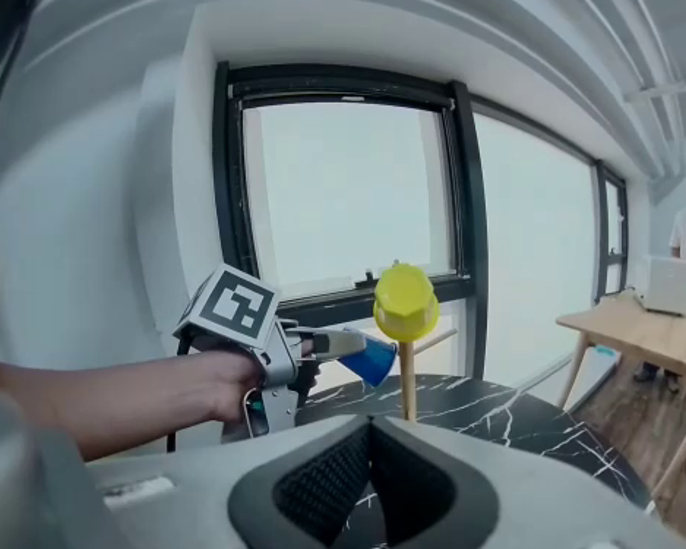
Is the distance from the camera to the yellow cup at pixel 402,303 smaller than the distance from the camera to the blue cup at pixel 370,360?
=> Yes
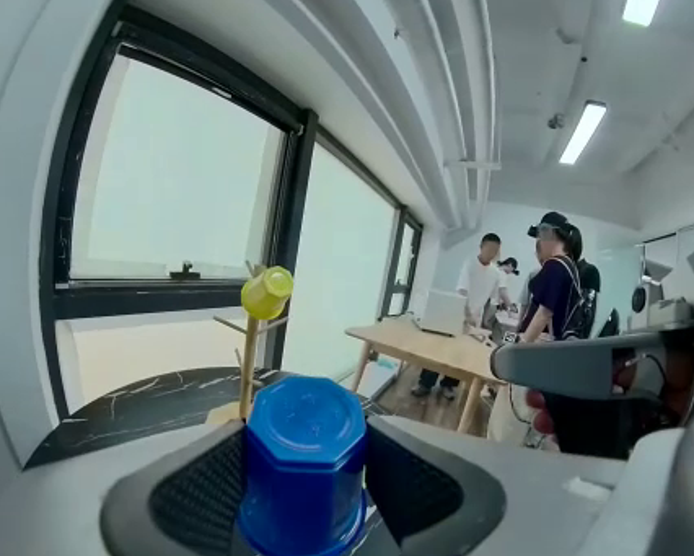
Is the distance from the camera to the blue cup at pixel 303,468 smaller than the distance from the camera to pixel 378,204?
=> Yes
